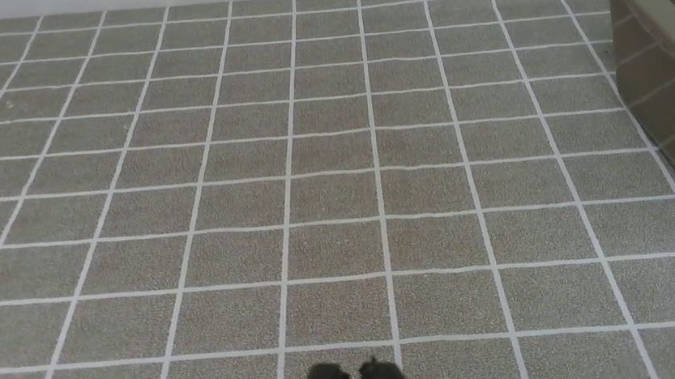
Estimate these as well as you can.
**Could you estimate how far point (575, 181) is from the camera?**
0.377 m

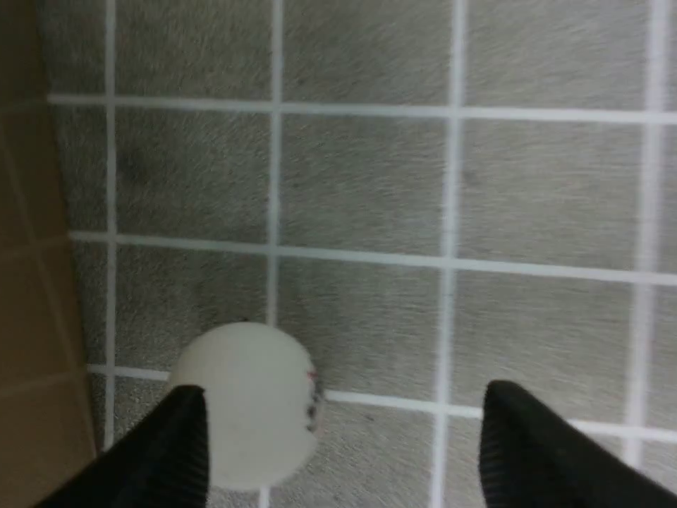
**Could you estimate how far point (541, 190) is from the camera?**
0.170 m

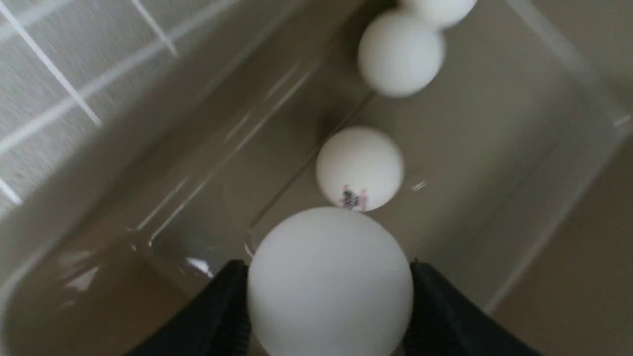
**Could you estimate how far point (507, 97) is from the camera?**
0.245 m

